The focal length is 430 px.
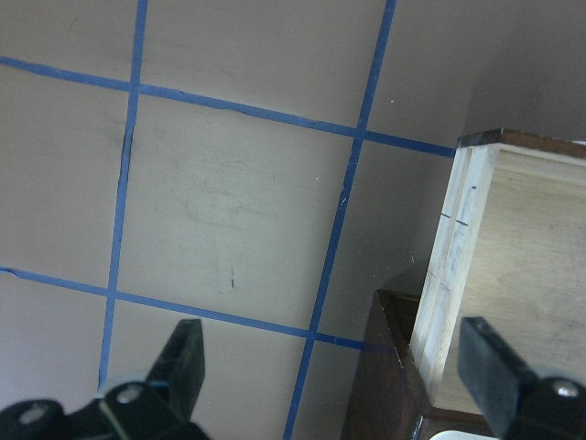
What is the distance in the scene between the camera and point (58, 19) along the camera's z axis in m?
0.42

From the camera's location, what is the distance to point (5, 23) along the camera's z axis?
1.402ft

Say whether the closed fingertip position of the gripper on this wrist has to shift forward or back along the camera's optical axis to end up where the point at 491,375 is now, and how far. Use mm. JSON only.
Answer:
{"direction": "back", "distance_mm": 41}

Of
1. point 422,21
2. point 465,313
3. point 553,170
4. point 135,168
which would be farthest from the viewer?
point 135,168

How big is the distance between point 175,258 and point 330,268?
0.17m

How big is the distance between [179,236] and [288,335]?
0.17 meters

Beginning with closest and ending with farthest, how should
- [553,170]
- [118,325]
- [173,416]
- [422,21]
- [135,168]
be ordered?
[173,416] < [553,170] < [422,21] < [135,168] < [118,325]

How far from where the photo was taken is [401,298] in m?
0.46

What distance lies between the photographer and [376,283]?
0.47 m

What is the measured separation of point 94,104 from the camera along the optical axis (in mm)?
442

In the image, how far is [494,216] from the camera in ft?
1.05

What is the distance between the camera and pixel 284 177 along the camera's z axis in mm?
452

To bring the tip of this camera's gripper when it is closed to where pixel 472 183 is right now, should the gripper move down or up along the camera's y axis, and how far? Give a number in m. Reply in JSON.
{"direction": "up", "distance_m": 0.063}

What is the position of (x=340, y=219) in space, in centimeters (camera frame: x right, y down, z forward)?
(4.3, 0.1, 46.0)

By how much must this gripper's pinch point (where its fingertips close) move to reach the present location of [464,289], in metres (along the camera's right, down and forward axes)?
(0.114, 0.015, 0.168)

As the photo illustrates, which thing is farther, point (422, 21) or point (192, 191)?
point (192, 191)

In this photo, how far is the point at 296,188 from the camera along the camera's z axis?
1.490 feet

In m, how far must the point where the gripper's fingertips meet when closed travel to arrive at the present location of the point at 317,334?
0.34

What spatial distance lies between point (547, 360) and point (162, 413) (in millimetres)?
351

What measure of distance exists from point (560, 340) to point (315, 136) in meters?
0.29

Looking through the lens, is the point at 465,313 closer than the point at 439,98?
Yes

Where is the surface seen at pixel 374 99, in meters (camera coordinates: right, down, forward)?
(0.075, -0.120, 0.430)

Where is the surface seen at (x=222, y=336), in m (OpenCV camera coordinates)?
(-0.090, 0.137, 0.497)

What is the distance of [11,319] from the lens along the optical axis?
0.50 meters

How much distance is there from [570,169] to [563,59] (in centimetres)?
17.2

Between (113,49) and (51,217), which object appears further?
(51,217)

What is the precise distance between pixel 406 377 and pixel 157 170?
0.32 metres
